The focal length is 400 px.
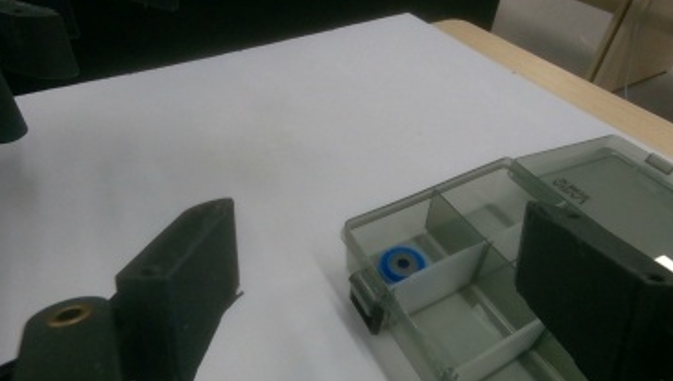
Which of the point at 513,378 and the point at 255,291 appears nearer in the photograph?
the point at 513,378

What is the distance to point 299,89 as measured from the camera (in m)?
0.421

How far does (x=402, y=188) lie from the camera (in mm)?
311

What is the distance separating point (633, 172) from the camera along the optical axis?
313mm

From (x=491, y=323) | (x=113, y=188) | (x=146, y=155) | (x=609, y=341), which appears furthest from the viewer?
(x=146, y=155)

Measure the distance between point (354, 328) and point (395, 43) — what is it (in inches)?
15.23

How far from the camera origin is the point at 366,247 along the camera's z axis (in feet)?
0.828

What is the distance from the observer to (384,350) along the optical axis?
21.6cm

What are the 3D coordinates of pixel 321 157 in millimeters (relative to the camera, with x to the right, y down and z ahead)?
(-12, -28, 339)

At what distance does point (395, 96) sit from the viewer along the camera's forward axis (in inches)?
16.19

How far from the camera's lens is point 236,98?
1.342 ft

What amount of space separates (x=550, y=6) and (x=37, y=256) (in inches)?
94.03

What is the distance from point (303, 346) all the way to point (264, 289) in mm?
45

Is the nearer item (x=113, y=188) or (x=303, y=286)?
(x=303, y=286)

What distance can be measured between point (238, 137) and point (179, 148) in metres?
0.051

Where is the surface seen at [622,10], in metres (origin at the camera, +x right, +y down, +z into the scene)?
(0.986, -0.624, 1.370)

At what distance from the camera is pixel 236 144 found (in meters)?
0.353
